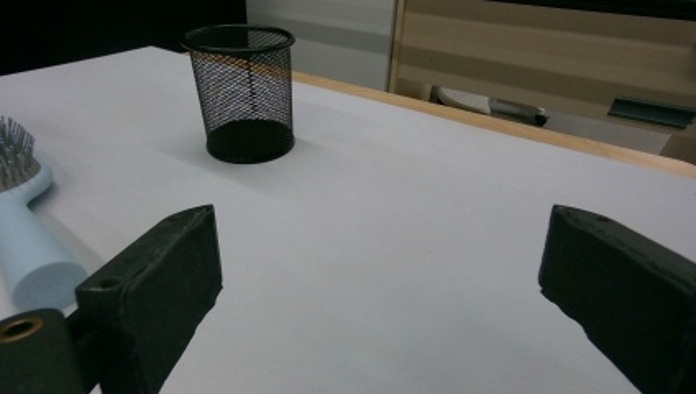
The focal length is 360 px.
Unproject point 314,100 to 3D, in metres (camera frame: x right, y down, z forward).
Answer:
(-0.041, -0.119, 0.445)

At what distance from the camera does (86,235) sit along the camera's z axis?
0.763ft

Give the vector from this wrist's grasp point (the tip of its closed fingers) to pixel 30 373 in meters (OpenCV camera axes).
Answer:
(-0.050, 0.017, -0.066)

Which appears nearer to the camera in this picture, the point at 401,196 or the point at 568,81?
the point at 401,196

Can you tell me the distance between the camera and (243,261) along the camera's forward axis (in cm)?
22.0

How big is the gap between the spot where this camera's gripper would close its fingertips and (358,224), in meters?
0.142

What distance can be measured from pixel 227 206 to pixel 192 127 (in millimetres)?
151

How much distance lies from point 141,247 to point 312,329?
130mm

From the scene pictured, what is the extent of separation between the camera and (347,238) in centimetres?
24.2

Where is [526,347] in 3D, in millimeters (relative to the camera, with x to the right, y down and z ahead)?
(91, 76, 180)

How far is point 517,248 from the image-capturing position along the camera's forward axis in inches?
9.45

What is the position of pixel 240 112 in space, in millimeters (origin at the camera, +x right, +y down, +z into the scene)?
(-87, -68, 290)

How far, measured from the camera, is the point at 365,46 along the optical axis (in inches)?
58.70

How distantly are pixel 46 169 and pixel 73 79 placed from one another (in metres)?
0.283

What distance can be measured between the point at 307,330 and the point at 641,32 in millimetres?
1376

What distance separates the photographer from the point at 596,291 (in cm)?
7.5

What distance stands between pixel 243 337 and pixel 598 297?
155mm

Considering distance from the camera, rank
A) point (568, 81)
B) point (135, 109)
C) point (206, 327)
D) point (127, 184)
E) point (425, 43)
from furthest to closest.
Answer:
point (425, 43), point (568, 81), point (135, 109), point (127, 184), point (206, 327)

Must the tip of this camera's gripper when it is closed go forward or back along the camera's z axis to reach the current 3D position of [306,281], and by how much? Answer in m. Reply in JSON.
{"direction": "forward", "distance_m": 0.097}

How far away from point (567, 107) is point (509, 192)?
1.224m

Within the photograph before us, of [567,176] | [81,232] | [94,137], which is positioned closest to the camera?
[81,232]

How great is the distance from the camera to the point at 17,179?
0.252 m

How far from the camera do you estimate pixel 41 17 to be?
2.456ft

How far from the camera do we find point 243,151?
0.310 metres

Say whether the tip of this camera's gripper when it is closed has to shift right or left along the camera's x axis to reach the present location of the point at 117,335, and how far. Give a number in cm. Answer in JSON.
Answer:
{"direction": "left", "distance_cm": 4.6}

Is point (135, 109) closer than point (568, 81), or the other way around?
point (135, 109)
